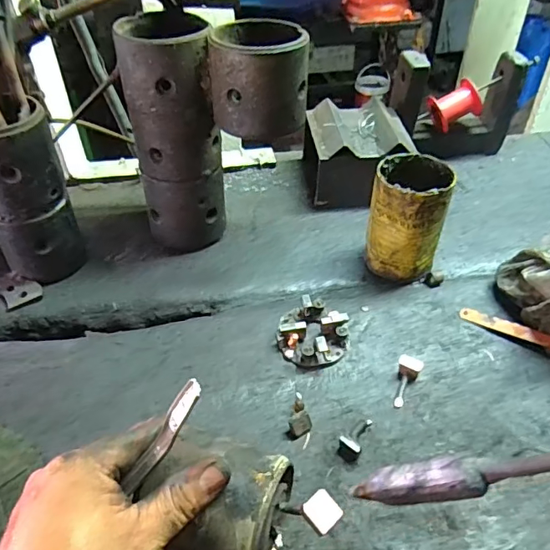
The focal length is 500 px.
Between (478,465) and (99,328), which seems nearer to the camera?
(478,465)

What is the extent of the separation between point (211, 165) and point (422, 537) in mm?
385

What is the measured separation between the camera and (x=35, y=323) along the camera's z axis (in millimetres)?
519

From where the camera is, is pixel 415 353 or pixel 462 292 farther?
pixel 462 292

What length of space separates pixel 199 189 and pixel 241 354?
0.182m

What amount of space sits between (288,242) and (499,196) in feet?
0.999

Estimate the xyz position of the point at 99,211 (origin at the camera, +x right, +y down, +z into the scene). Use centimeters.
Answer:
(-22.7, -8.2, 64.4)

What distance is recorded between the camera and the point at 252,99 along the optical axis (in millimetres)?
432

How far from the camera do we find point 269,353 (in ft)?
1.563

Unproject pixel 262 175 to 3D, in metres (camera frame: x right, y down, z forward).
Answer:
(-0.018, -0.138, 0.687)

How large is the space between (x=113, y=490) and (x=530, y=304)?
40.5 centimetres

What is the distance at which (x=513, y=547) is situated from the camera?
34.5 cm

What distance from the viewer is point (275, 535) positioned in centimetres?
34.7

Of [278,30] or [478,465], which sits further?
[278,30]

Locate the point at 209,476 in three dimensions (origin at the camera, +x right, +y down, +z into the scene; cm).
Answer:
(-3.9, 11.9, 29.2)

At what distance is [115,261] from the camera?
0.572 m

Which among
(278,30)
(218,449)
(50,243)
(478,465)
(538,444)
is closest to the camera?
(478,465)

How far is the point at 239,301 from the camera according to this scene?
20.94 inches

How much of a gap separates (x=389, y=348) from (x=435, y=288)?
0.100m

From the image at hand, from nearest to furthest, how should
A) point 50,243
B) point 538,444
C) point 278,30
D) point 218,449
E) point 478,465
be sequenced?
1. point 478,465
2. point 218,449
3. point 538,444
4. point 278,30
5. point 50,243

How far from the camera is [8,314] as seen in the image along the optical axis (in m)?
0.511

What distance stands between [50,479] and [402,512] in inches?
9.77

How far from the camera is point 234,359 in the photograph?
0.475 m
